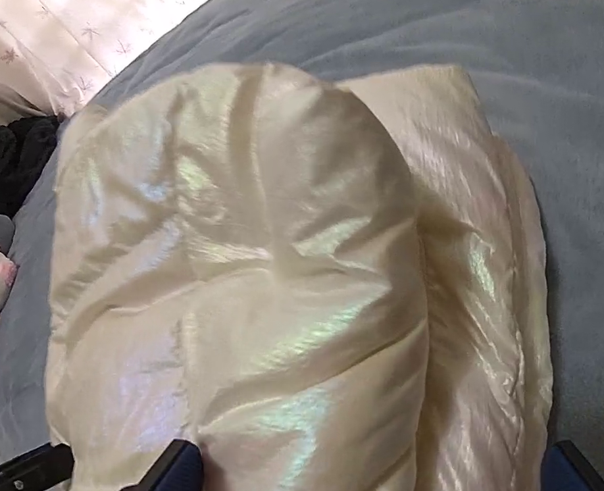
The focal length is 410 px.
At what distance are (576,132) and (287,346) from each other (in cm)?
22.8

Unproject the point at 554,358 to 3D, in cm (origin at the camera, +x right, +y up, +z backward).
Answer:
(11.6, -4.9, -15.7)

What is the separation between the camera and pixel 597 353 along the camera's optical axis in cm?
14.6

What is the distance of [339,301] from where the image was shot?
10.8cm

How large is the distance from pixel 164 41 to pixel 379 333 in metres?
1.175

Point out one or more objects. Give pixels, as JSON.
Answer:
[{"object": "jacket", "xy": [272, 334]}]

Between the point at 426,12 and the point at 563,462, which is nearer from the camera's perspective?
the point at 563,462

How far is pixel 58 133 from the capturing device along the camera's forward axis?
1.337 m

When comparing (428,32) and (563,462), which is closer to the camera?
(563,462)

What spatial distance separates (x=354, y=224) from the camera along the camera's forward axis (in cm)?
11.5

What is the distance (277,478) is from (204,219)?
0.289 ft

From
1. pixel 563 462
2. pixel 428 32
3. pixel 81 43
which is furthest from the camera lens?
pixel 81 43

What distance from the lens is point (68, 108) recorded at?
1385 mm

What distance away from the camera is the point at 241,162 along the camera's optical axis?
133 mm

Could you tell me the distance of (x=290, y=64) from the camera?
462 mm

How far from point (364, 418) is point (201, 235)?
84 millimetres

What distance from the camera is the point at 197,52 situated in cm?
71.9

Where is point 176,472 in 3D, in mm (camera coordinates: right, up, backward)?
(-37, -59, -95)
